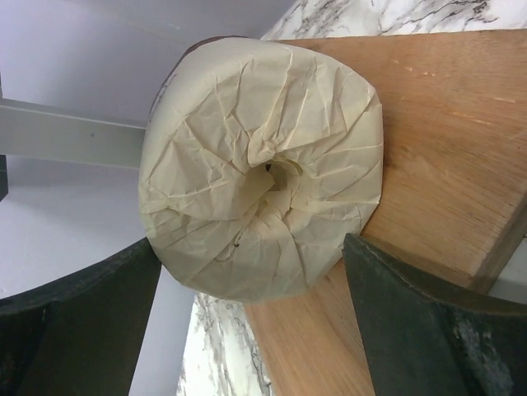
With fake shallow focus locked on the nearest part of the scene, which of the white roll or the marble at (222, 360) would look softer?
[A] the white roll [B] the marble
B
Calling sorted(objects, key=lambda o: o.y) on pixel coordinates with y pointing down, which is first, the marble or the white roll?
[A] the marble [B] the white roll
B
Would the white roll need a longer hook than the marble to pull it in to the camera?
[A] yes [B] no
B
